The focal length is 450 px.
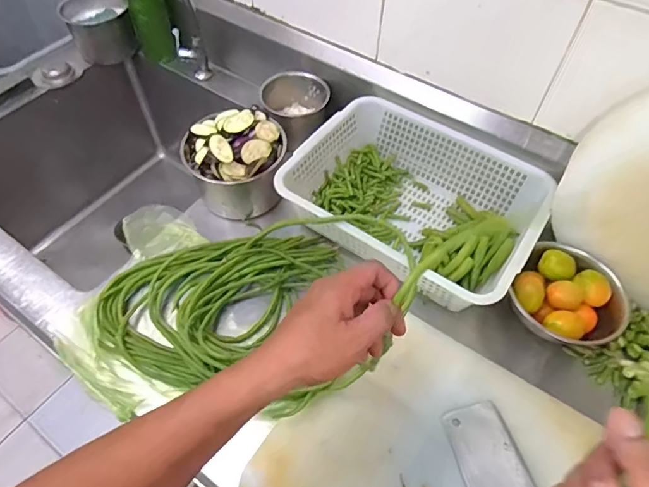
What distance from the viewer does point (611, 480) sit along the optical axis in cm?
25.3

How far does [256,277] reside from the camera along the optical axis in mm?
730

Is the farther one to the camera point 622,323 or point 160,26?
point 160,26

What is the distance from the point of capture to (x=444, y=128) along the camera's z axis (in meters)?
0.85

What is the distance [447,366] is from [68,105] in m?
1.02

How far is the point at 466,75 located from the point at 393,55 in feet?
0.45

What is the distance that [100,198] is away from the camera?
126.1cm

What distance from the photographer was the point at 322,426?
1.911 ft

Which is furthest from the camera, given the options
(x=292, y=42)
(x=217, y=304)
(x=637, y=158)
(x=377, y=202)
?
(x=292, y=42)

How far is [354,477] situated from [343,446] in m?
0.04

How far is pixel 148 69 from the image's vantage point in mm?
1166

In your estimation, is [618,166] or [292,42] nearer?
[618,166]

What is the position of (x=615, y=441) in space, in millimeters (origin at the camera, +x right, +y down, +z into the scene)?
(163, 111, 251)

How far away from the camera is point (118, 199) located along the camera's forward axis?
1303 millimetres

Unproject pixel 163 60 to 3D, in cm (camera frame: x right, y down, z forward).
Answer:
(-41.1, -46.7, 114.3)

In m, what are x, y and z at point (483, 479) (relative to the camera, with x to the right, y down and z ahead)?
(0.199, 0.296, 0.561)

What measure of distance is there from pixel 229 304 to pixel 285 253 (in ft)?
0.41

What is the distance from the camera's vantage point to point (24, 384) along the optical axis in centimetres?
145.6

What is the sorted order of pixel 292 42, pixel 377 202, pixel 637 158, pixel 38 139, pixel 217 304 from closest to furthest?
pixel 637 158, pixel 217 304, pixel 377 202, pixel 292 42, pixel 38 139

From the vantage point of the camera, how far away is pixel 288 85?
36.05 inches

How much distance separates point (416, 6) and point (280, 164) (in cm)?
33.5

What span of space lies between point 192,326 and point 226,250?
0.495 feet

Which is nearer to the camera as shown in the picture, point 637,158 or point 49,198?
point 637,158
